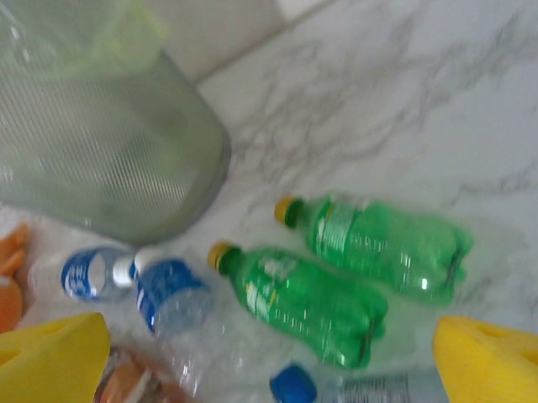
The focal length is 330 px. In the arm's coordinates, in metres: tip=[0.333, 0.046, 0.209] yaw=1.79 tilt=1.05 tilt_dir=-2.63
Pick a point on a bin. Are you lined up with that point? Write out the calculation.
Bin: at (109, 159)
Spot straight below the gripper: (379, 372)
Offset right in the picture ≈ -0.181 m
Offset up in the picture ≈ 0.163 m
Picture right, in the arm's axes = (cos(yaw), sin(yaw)) = (cos(1.79), sin(1.79)) = (-0.217, 0.976)
Picture up, in the arm's axes = (-sin(yaw), cos(yaw)) = (-0.976, -0.217)
Move = offset right × picture right + offset up × picture up = -0.181 × (-0.217, 0.976) + 0.163 × (-0.976, -0.217) = (-0.120, -0.212) m
Target = tip + move = (0.333, 0.046) + (-0.120, -0.212) = (0.213, -0.166) m
Length of the move = √((-0.120)² + (-0.212)²) = 0.244 m
Lined up (within 0.02 m)? 0.244 ≥ 0.02, so no
